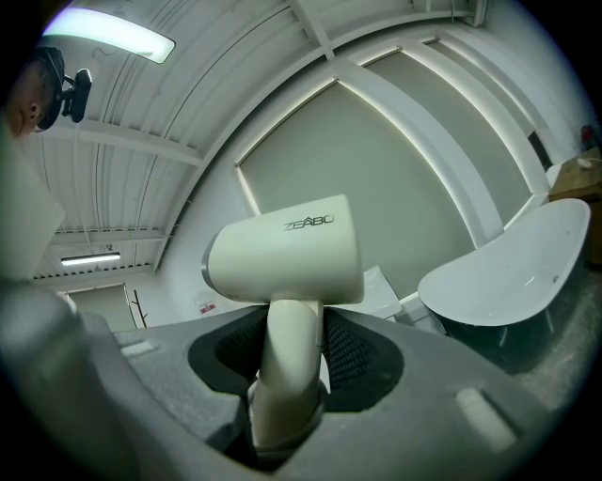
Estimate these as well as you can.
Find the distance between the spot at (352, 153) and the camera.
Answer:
Roughly 1.06 m.
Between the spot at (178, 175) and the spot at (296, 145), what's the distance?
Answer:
Roughly 1.73 m.
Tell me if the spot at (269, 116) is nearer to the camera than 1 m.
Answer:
No.
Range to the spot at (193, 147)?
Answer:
Roughly 1.33 m.
